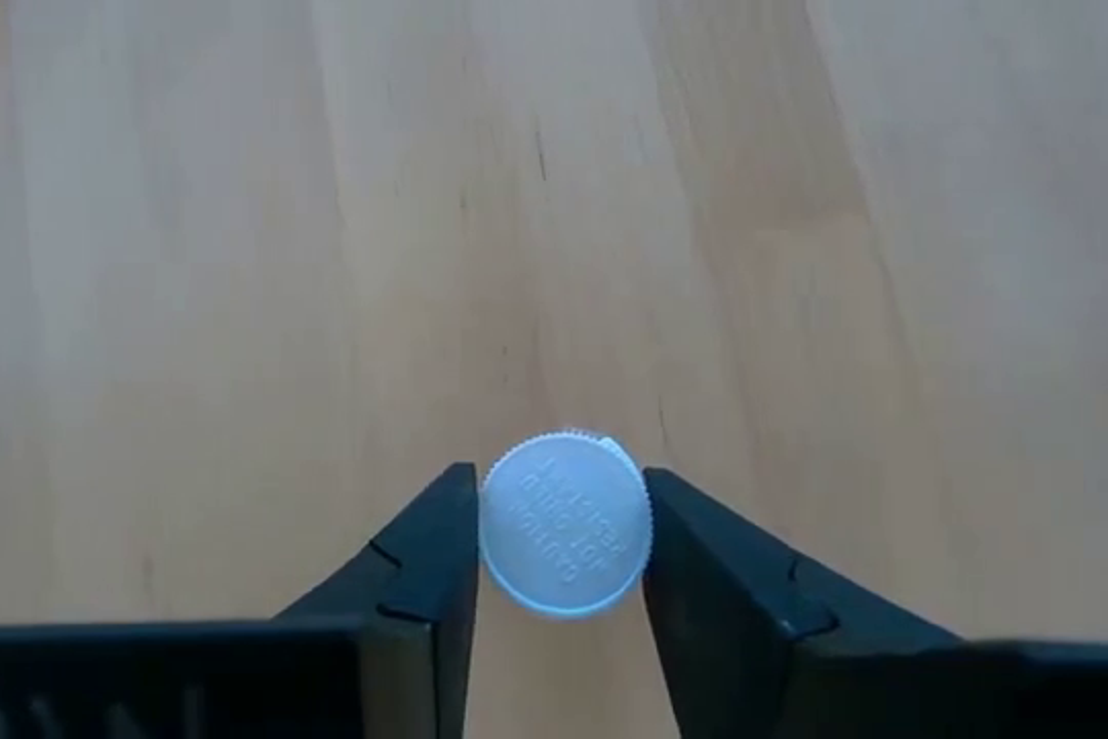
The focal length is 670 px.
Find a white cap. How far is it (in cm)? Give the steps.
Position in the image: (563, 501)
Endpoints: (565, 432), (565, 618)
Apparent span = 618 - 432 = 186 px
True span ≈ 2.6 cm
Distance = focal length · true span / apparent span = 670 · 2.6 / 186 = 9.4 cm
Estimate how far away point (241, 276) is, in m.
0.184
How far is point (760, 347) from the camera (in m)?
0.173
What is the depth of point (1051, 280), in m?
0.171
